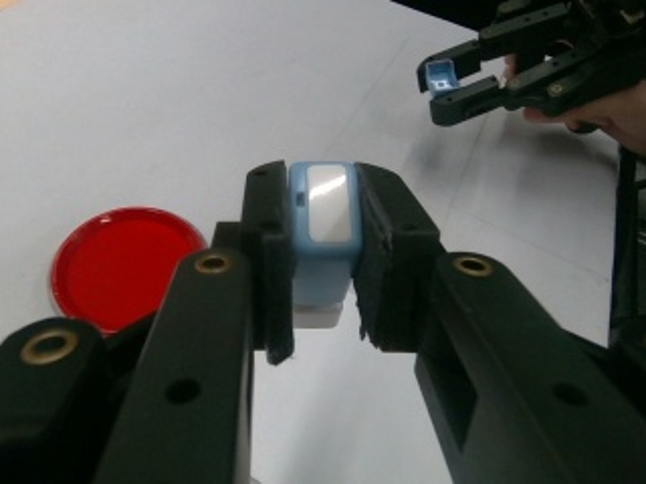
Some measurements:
Prompt: Estimate depth: pixel (386, 192). (Unit: inches) Reply in plain English.
Response: 4 in.

Prompt: Tell me how far into the scene pixel (45, 196) sits, measured from the camera. (Unit: inches) Reply in plain English.
Response: About 10 in.

Prompt: what is distance of the light-blue case seen at (324, 232) to the camera
(Unit: inches) Reply in plain English.
Response: About 4 in.

Prompt: From this vantage point, how far off is pixel (414, 422), in inches? Reply in plain English.
Response: That's 8 in.

Prompt: Not the pixel distance, the real one: how far is pixel (37, 184) from the light-blue case seen at (324, 232), in inches? Reply in plain English.
Response: roughly 9 in

Prompt: How far do you reckon pixel (176, 240) is from pixel (186, 372), in inches? Reply in plain English.
Response: The distance is about 7 in.

Prompt: For pixel (174, 208) and pixel (186, 372), whose distance to the camera is larger? Reply in plain English.
Response: It would be pixel (174, 208).

